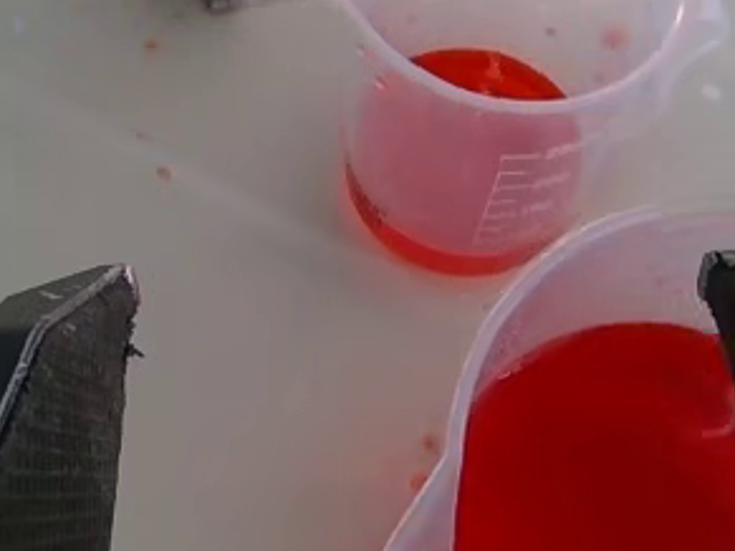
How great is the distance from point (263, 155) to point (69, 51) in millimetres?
67

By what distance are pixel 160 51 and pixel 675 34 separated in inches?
5.91

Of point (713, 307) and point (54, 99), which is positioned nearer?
point (713, 307)

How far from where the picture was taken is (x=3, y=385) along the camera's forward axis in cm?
6.8

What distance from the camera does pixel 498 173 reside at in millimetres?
222

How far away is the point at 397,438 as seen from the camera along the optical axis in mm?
249

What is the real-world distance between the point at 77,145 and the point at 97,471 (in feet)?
0.669

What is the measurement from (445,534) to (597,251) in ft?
0.172

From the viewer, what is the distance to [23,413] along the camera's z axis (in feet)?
0.223

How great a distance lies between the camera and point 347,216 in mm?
273

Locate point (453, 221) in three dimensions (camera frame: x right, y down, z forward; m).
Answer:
(0.021, -0.014, 0.247)

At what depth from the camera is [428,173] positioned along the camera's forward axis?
0.759ft

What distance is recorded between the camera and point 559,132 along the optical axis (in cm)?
20.3

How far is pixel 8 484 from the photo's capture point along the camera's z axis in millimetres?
65

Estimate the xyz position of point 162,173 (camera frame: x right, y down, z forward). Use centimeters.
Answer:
(-5.7, -2.8, 27.4)

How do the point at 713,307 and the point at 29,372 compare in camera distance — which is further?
the point at 713,307
